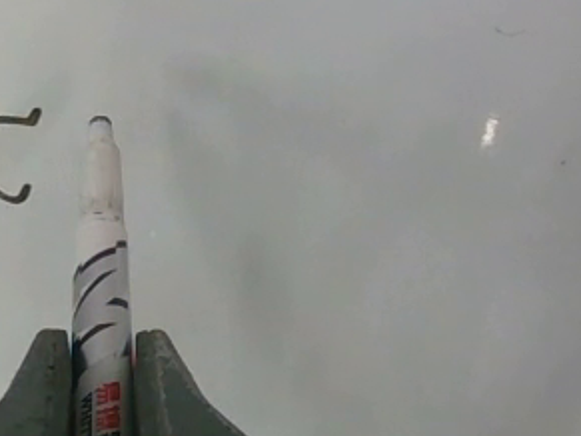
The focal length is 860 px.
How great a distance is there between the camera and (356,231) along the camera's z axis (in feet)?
0.712

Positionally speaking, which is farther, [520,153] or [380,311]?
[380,311]

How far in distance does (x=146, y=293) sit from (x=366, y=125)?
77 mm

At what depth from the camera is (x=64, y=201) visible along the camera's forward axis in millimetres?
219

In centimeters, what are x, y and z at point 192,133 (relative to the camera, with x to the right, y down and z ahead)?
(-2.4, -2.0, 20.4)

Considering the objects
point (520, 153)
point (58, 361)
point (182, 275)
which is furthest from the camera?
point (182, 275)

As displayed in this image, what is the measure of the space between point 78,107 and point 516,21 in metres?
0.097

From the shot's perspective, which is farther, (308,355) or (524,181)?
(308,355)

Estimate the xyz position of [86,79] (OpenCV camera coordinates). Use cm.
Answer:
(-4.8, -3.3, 19.9)

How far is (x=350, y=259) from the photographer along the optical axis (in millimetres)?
222

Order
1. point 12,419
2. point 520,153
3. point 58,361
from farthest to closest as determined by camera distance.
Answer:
point 520,153 → point 58,361 → point 12,419

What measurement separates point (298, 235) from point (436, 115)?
0.146ft

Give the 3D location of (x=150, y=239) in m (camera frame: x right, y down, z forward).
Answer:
(-0.037, 0.005, 0.223)

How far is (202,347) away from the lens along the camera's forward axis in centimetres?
24.3

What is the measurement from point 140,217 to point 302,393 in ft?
0.236

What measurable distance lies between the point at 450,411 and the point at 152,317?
0.086m

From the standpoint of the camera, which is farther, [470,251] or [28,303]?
[28,303]

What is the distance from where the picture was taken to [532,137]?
201mm

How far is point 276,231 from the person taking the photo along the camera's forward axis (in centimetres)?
21.9

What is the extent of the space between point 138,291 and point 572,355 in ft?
0.368

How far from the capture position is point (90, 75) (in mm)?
197

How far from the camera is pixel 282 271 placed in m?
0.226

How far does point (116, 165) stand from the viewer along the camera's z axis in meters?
0.166
